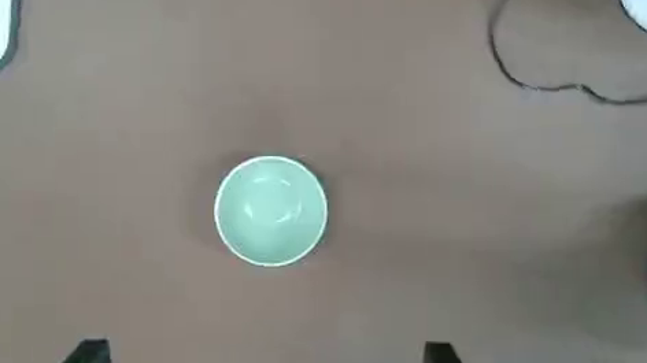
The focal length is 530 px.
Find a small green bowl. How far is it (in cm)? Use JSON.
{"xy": [270, 206], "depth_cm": 60.9}
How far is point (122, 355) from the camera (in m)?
0.64
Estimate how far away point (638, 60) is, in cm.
62.1
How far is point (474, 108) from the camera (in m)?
0.62
